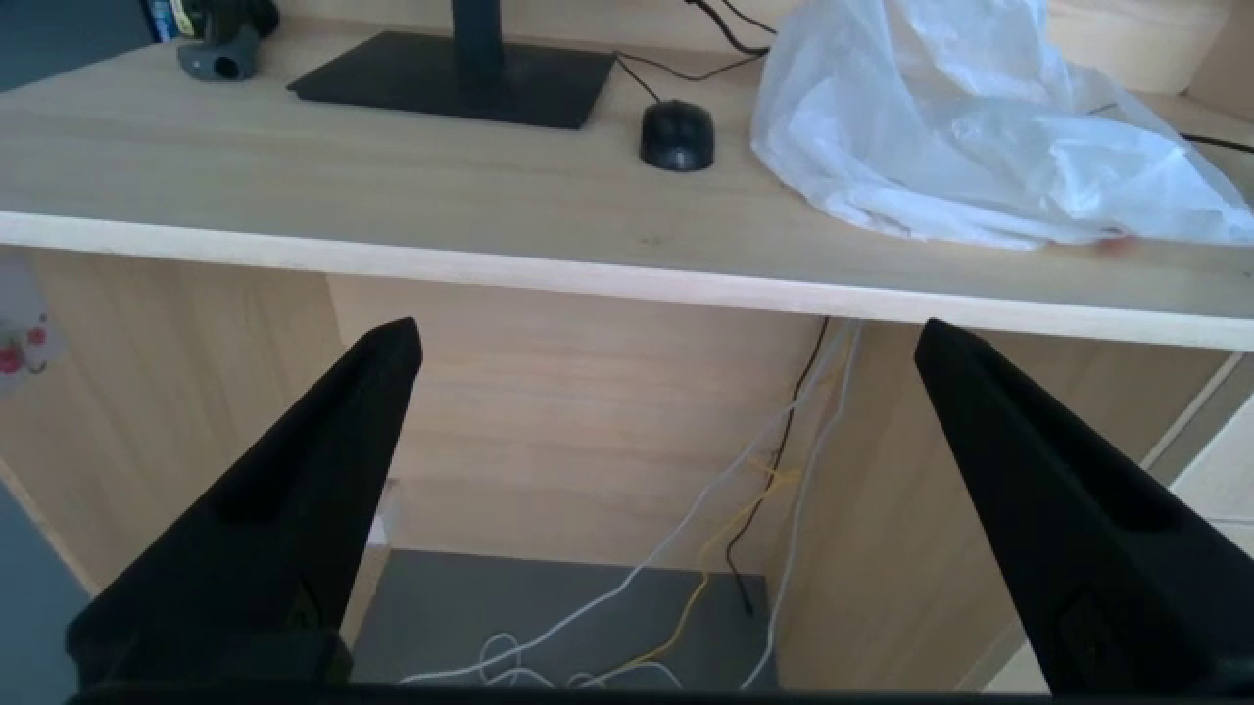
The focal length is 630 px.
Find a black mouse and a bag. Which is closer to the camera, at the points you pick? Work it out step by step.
Black mouse: at (676, 136), depth: about 40.1 cm
Bag: at (943, 136), depth: about 32.6 cm
Depths: 32.6 < 40.1
Closer to the camera: bag
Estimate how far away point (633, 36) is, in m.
0.631
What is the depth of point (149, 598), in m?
0.067
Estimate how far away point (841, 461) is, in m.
0.841
